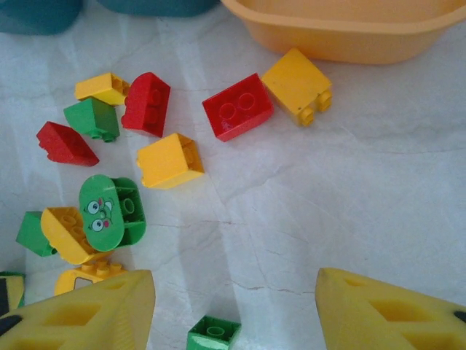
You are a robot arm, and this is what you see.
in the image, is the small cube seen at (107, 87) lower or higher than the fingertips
In the image, the small cube seen at (107, 87) appears higher than the fingertips.
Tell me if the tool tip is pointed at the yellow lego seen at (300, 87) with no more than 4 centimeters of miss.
No
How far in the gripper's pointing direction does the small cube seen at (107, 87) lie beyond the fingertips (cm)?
Along the gripper's pointing direction, the small cube seen at (107, 87) lies ahead of the fingertips by 18 centimeters.
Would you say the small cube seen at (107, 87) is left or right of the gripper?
The small cube seen at (107, 87) is positioned to the gripper's left.
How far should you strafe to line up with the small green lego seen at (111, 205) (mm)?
Lining my fingers up with the small green lego seen at (111, 205) takes a sideways move of 97 millimeters left.
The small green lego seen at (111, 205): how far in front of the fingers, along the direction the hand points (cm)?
Looking down the gripper's axis, the fingertips are behind the small green lego seen at (111, 205) by 13 centimeters.
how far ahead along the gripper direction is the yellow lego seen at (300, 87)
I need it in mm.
Projected onto the approach axis, the distance from the fingertips to the yellow lego seen at (300, 87) comes to 130 millimeters.
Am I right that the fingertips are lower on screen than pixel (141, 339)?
No.
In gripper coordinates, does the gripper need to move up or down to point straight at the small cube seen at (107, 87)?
For pointing at the small cube seen at (107, 87), the required vertical shift in the gripper's frame is up.
